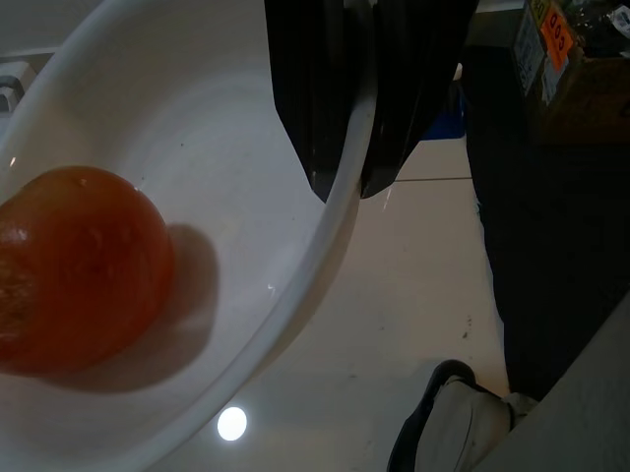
The white bowl seen at (198,99) appears at a camera distance of 6.3 inches.
From the viewpoint of this photo, the orange-red round fruit seen at (69,265) is 4.4 inches away.
Along the camera's viewing axis, the surface at (363,93) is 2.8 inches out.
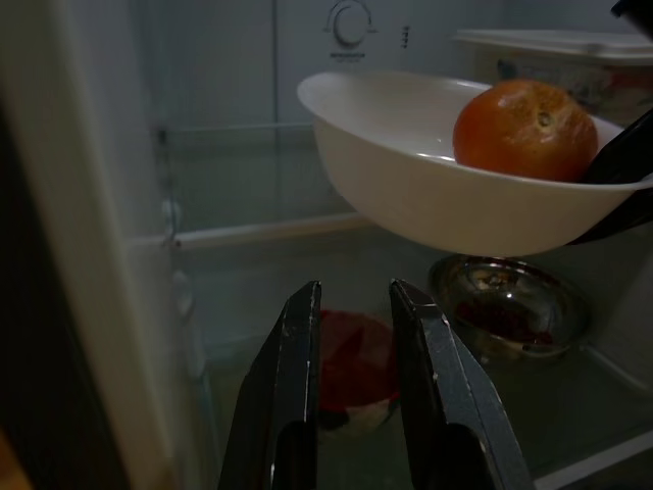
The surface at (458,236) appears at a camera distance of 7.0 inches.
From the viewpoint of this photo, the surface at (55,327) is 3.8 inches away.
Along the camera's viewing axis, the surface at (373,400) is 14.3 inches out.
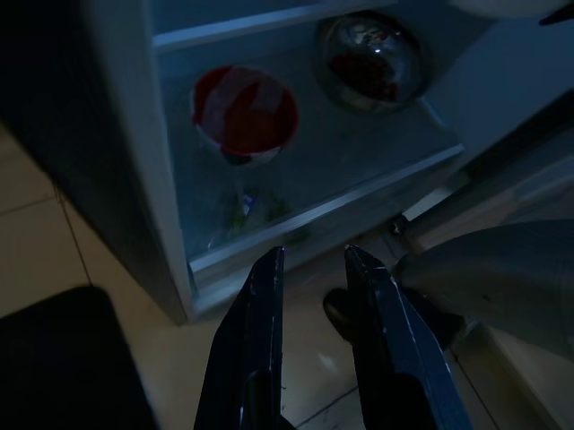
The shiny metal bowl seen at (373,59) appears at a camera distance of 21.2 inches.
From the viewpoint of this photo, the surface at (310,17) is 11.4 inches away.
Along the camera's viewing axis, the surface at (385,21) is 20.6 inches out.
